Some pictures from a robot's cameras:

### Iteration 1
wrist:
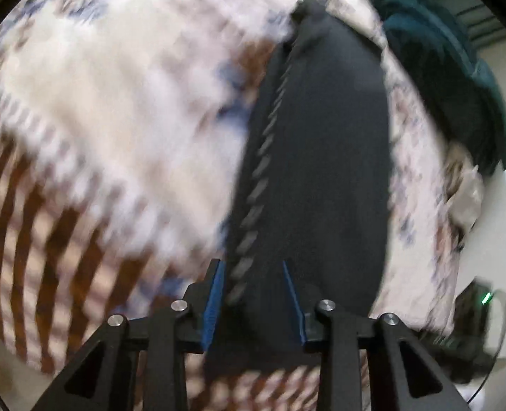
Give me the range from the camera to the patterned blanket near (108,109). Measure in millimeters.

The camera is 118 millimetres from the patterned blanket near (108,109).

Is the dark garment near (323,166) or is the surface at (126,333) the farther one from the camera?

My answer is the dark garment near (323,166).

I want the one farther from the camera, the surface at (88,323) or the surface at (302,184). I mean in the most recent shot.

Farther: the surface at (302,184)


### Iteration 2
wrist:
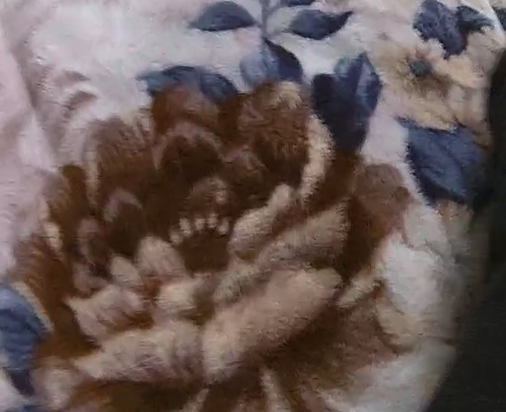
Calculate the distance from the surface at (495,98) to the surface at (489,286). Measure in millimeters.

94 millimetres or so.

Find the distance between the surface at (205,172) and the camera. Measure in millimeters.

Around 152 millimetres.

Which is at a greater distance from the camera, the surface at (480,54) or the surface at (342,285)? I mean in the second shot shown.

That's the surface at (480,54).

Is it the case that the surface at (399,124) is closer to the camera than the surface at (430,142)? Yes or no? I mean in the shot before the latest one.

yes

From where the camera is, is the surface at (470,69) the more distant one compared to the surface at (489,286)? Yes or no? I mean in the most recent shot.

yes

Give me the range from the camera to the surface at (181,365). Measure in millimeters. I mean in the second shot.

131 millimetres or so.

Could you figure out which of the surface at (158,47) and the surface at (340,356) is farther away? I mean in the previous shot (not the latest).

The surface at (158,47) sits farther back.

